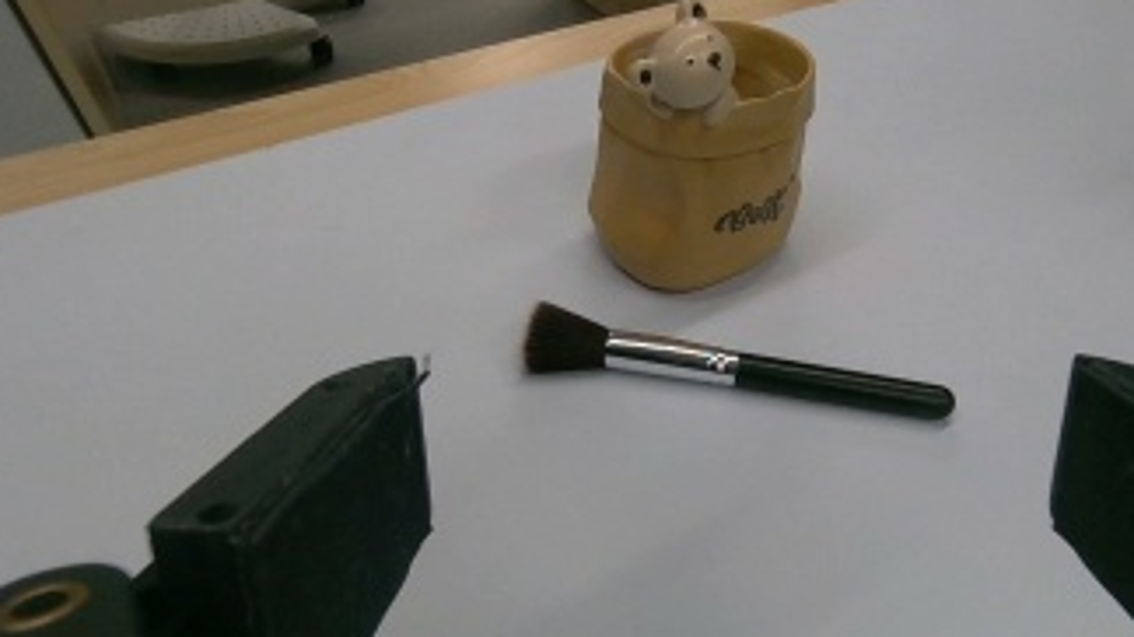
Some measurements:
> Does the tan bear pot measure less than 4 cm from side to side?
no
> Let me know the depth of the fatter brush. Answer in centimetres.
~26.1 cm
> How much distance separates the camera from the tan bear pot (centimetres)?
~25.8 cm
